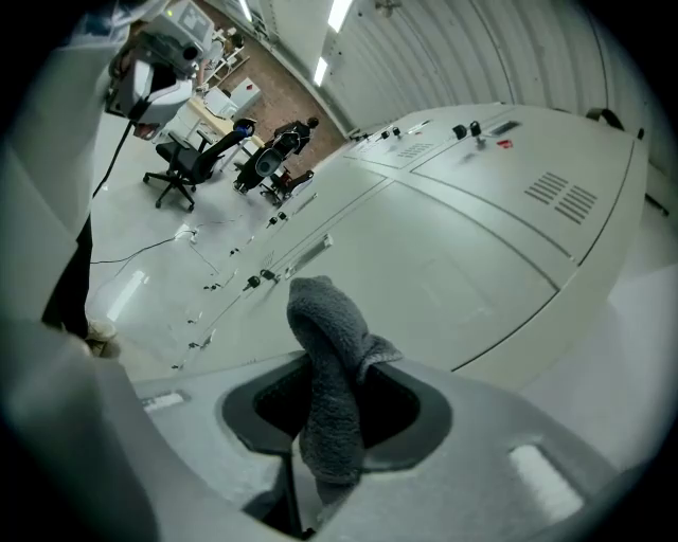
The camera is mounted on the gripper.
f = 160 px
1. Which one is more in the foreground, the door at (445, 276) or the cloth at (327, 348)?
the cloth
2. Which is further into the scene, the spot at (424, 258) or the spot at (214, 178)?
the spot at (214, 178)
3. Is the spot at (247, 208) or the spot at (426, 272) the nearer one?
the spot at (426, 272)
4. Estimate the camera's range to the spot at (241, 138).
approx. 108.7 centimeters
5. Depth check: which is nearer the camera, the spot at (485, 272) or the spot at (225, 222)?
the spot at (485, 272)
6. How far from the cloth at (327, 348) is the door at (445, 276)?
approx. 10.5 centimeters
